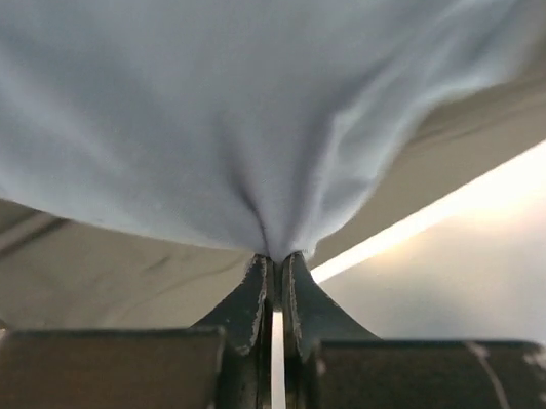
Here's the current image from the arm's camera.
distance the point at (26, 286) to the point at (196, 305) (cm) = 10.2
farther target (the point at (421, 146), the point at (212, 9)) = point at (421, 146)
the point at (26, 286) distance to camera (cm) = 23.2
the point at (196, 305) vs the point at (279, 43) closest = point at (279, 43)
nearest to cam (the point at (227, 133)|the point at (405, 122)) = point at (227, 133)
